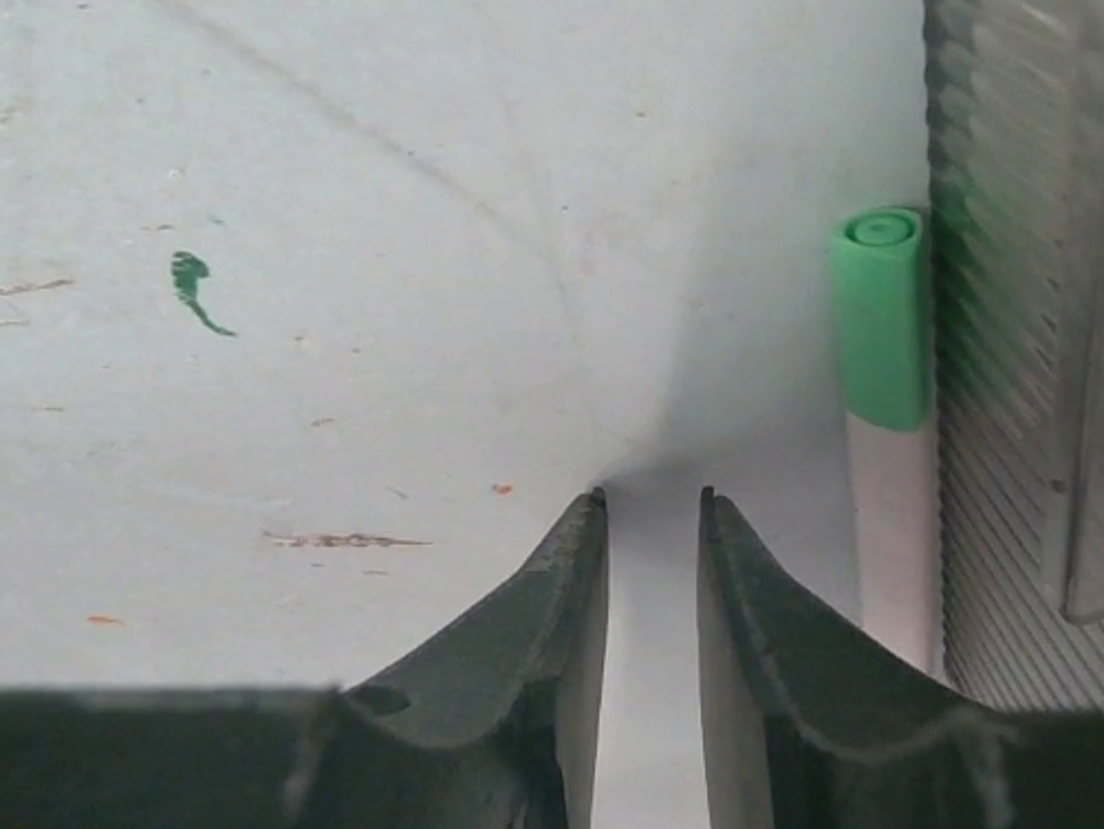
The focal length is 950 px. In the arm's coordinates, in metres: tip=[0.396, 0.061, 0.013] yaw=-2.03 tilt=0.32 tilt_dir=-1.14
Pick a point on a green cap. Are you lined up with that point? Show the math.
Green cap: at (886, 356)
Where the gripper would land: (647, 498)
Gap right in the image ≈ 0.032 m
Gap up in the image ≈ 0.030 m
Image right, in the arm's axes = (cos(yaw), sin(yaw)) = (cos(-2.03), sin(-2.03)) = (-0.443, -0.896)
Image up, in the arm's axes = (-sin(yaw), cos(yaw)) = (0.896, -0.443)
Move = gap right × image right + gap up × image up = 0.032 × (-0.443, -0.896) + 0.030 × (0.896, -0.443) = (0.013, -0.042) m
Goal = tip + move = (0.396, 0.061) + (0.013, -0.042) = (0.409, 0.019) m
Distance to move = √(0.013² + (-0.042)²) = 0.044 m
Lined up (within 0.02 m)? 0.044 ≥ 0.02, so no
